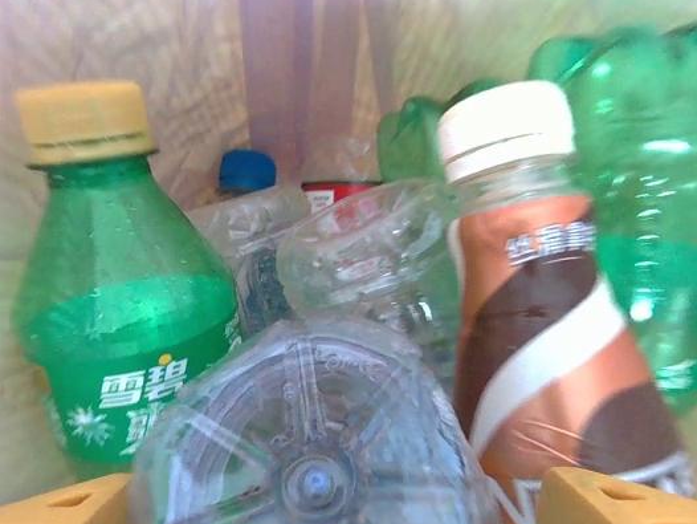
To line up with the gripper, the green bottle at pixel (x=123, y=312) should be shifted sideways, as seen in the image, to the right.
Gripper direction (vertical, image) to get away from the green bottle at pixel (x=123, y=312): down.
In this photo, the way the green bottle at pixel (x=123, y=312) must go, left or right, to reach the brown bottle at pixel (x=554, y=382) is right.
